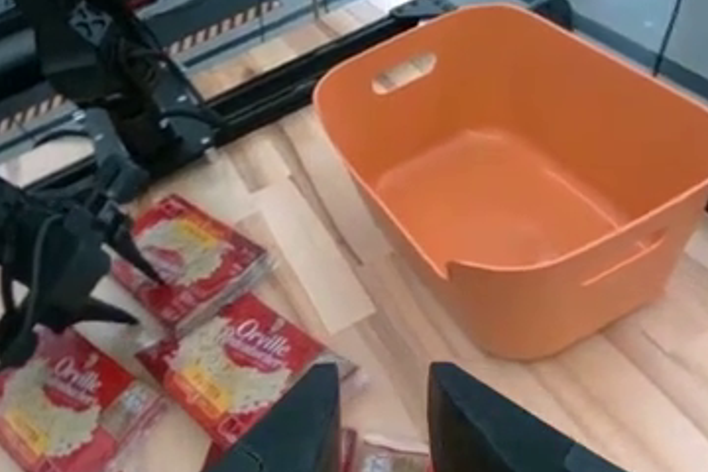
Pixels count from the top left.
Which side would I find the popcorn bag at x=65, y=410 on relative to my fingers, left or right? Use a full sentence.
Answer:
In this image, the popcorn bag at x=65, y=410 sits on the gripper's left.
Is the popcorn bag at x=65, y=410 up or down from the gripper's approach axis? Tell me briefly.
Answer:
It's down in the gripper's frame.
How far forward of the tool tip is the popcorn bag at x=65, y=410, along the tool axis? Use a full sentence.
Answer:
The along-axis distance from the fingertips to the popcorn bag at x=65, y=410 works out to 330 mm.
